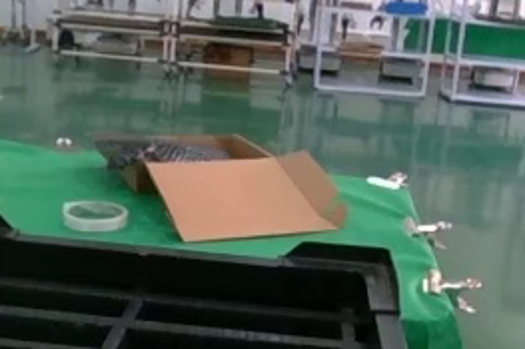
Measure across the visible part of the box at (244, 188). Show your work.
Actual size ≈ 27.4 cm
Edges: (132, 188), (336, 188)
Size in the image = 336 - 132 = 204 px
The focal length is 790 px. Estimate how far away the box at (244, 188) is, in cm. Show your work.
Depth = focal length · actual size / size in the image = 790 · 27.4 / 204 = 106.1 cm
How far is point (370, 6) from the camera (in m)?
5.911
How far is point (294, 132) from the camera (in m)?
4.691
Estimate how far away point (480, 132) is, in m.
5.066
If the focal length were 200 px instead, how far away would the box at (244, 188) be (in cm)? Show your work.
Depth = focal length · actual size / size in the image = 200 · 27.4 / 204 = 26.9 cm
